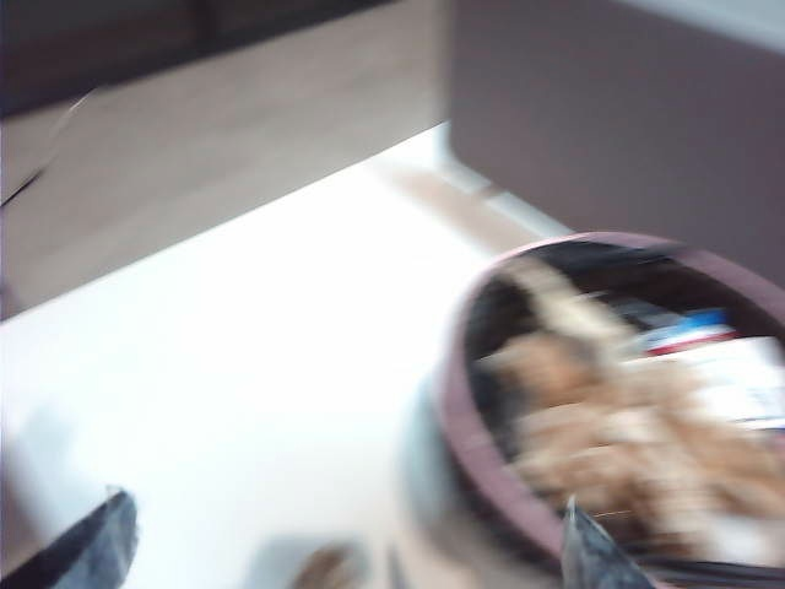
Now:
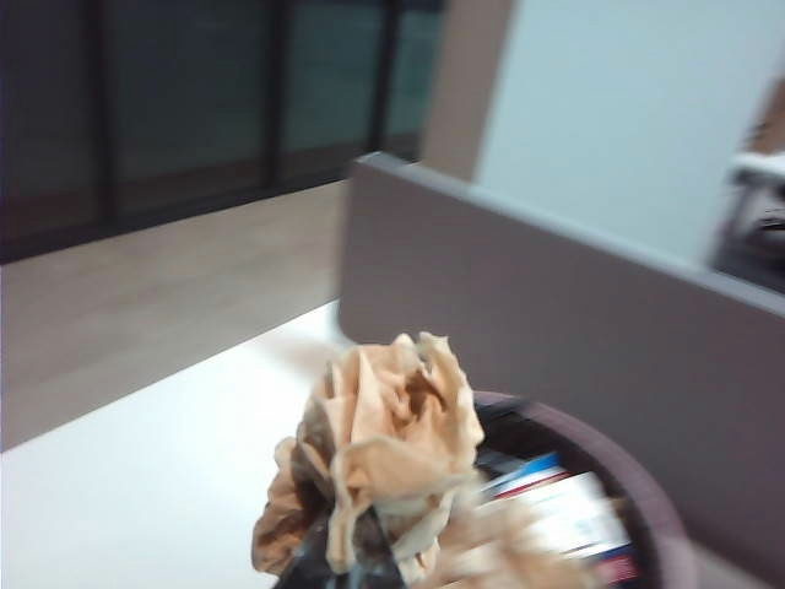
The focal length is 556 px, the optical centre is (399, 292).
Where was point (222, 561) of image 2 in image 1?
[338, 383]
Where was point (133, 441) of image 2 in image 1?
[248, 265]
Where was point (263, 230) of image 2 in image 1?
[363, 45]
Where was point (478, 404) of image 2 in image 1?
[625, 247]
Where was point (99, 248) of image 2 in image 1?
[203, 69]
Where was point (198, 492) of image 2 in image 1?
[312, 318]
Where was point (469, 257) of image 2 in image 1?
[619, 62]
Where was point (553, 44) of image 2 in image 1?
out of view
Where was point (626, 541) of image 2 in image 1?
out of view
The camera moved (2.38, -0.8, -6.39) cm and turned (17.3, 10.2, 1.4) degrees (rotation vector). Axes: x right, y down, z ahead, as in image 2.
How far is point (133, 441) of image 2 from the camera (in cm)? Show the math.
Match in image 1: (248, 265)
Lens distortion: small
Corrected for the turn = (248, 265) rotated by (-17.3, -10.2, -1.4) degrees = (128, 446)
Shift in x = 128 - 133 = -5 px, too small to triangulate
Estimated depth ≈ 74.6 cm
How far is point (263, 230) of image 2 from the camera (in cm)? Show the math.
Match in image 1: (363, 45)
Lens distortion: small
Corrected for the turn = (363, 45) rotated by (-17.3, -10.2, -1.4) degrees = (264, 226)
Shift in y = 226 - 230 = -4 px, too small to triangulate
Estimated depth ≈ 322.1 cm
